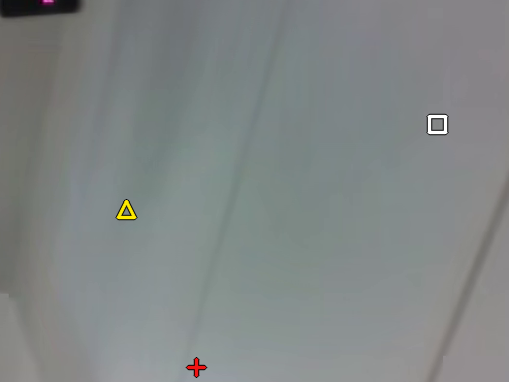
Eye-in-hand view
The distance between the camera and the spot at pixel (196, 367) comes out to 31in.
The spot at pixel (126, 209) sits 42in from the camera.
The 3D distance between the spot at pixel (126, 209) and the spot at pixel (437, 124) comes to 27in.
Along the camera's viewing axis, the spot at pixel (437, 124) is 20in out.
